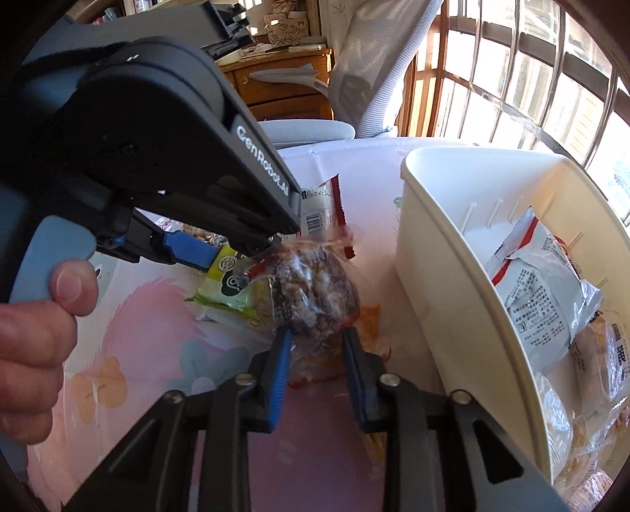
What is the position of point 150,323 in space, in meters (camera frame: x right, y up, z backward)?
(-0.146, -0.046, -0.173)

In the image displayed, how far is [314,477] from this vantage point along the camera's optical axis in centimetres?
10.8

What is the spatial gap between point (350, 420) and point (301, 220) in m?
0.144

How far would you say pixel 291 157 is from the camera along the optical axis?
27.5 cm

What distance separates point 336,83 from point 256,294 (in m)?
0.732

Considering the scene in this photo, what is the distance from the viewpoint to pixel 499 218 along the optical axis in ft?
0.610

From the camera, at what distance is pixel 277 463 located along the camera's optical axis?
11.5 centimetres

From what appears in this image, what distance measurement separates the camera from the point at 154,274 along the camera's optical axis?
0.657 ft

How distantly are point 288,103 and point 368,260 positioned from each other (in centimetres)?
84.3

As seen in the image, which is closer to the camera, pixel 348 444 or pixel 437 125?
pixel 348 444

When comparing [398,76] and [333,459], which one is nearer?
[333,459]

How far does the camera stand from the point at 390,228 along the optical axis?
0.203 m

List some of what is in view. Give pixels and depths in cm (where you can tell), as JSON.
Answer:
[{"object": "cream bin", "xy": [444, 276], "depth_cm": 10.3}, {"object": "clear-wrapped nut bar", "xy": [315, 295]}]

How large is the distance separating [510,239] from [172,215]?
0.194 metres

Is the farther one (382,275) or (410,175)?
(382,275)

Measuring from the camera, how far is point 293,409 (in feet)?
0.440

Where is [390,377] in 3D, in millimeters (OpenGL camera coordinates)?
(27, -38, -77)

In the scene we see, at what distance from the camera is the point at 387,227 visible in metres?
0.203
